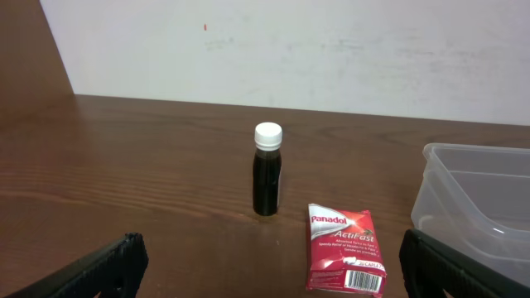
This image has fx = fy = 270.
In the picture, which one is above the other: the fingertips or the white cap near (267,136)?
In the picture, the white cap near (267,136) is above the fingertips.
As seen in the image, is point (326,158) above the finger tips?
Yes.
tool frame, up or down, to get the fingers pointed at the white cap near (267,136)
To aim directly at the white cap near (267,136), the end effector must shift, in its own frame, down.
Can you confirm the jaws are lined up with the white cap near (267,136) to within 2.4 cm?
no
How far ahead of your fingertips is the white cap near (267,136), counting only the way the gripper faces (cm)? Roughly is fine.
Something like 19 cm.
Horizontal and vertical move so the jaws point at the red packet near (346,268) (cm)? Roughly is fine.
7 cm to the right and 13 cm down should do it.
